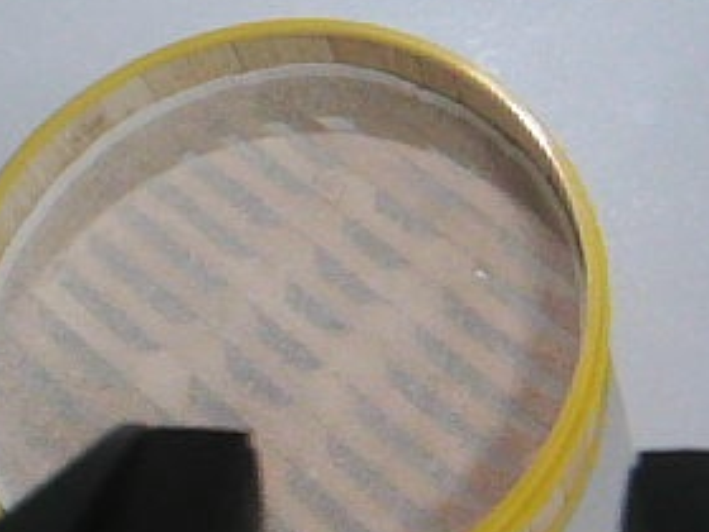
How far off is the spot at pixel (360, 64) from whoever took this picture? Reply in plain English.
Looking through the camera, the spot at pixel (360, 64) is about 46.9 cm away.
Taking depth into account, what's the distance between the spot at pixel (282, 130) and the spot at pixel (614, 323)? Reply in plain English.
The spot at pixel (282, 130) and the spot at pixel (614, 323) sit about 14.8 cm from each other.
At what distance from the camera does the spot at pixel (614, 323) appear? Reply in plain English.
The spot at pixel (614, 323) lies at roughly 45.2 cm from the camera.
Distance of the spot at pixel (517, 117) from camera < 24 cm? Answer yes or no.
no
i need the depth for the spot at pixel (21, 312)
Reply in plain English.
The spot at pixel (21, 312) has a depth from the camera of 46.6 cm.
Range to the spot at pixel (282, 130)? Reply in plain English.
The camera is separated from the spot at pixel (282, 130) by 48.6 cm.
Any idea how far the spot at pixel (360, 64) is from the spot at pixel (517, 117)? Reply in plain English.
Going straight from the spot at pixel (360, 64) to the spot at pixel (517, 117) covers 7.6 cm.
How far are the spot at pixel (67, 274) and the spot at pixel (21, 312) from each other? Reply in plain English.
The actual distance between the spot at pixel (67, 274) and the spot at pixel (21, 312) is close to 2.2 cm.
